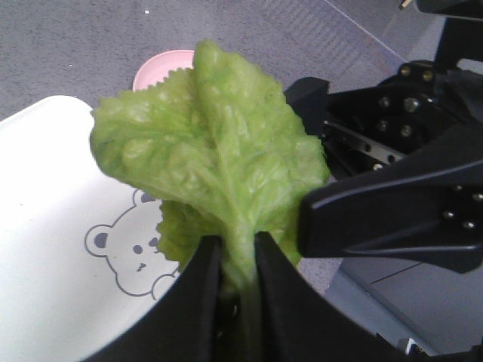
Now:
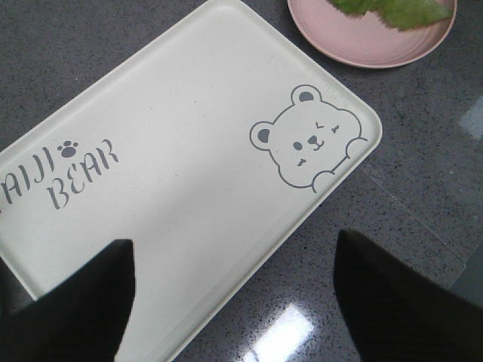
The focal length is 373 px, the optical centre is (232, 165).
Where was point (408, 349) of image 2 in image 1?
on the gripper
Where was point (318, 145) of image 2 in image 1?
hidden
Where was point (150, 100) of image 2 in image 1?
out of view
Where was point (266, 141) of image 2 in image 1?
[103, 246]
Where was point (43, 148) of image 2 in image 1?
out of view
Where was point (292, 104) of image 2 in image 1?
[133, 205]
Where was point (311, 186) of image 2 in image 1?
[150, 293]
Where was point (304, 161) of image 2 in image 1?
[144, 266]
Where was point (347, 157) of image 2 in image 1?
hidden
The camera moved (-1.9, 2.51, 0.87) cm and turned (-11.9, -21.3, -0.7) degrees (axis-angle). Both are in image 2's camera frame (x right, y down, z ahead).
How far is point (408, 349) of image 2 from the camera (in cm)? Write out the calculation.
In image 1: it moves with the camera, so can't triangulate
Depth ≈ 7.7 cm
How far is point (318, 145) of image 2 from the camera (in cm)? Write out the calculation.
In image 1: hidden, so can't triangulate
Depth ≈ 41.3 cm
